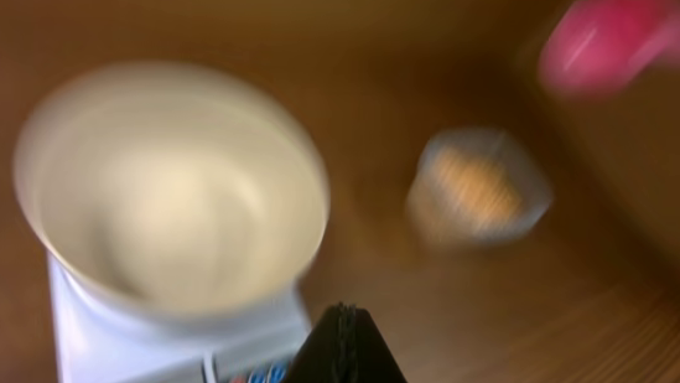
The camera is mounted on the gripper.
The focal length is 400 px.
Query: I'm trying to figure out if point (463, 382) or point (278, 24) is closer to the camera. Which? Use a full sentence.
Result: Between point (463, 382) and point (278, 24), the one more in the foreground is point (463, 382).
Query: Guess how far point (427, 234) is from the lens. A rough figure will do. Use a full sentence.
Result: The image puts point (427, 234) at a depth of 17 inches.
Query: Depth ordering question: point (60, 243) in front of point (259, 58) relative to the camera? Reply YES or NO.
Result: YES
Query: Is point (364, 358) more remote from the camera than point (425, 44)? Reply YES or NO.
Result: NO
